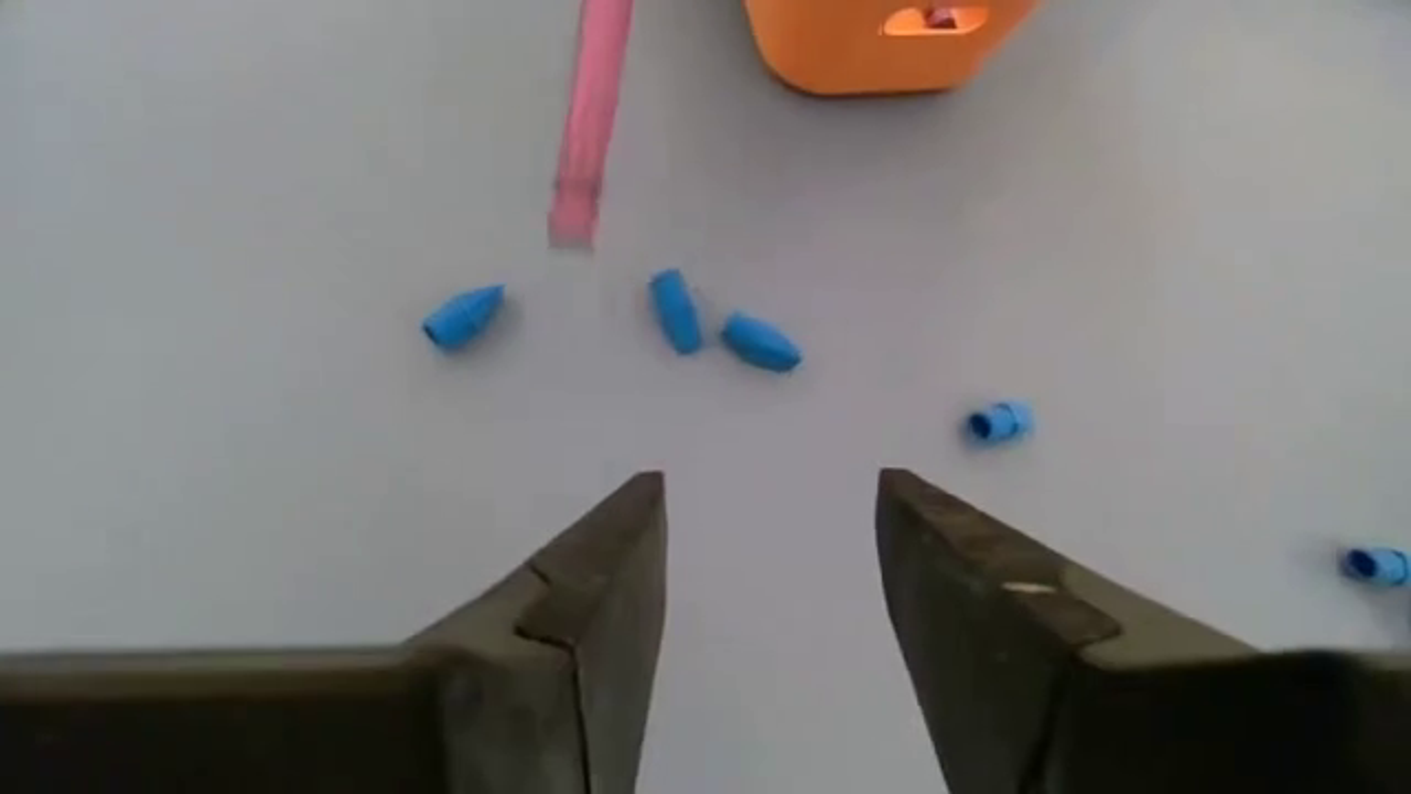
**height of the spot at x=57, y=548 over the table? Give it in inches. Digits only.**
0.0

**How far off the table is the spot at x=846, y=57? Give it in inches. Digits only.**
1.0

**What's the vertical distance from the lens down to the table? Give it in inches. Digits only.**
7.8

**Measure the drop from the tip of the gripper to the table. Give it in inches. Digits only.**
3.7

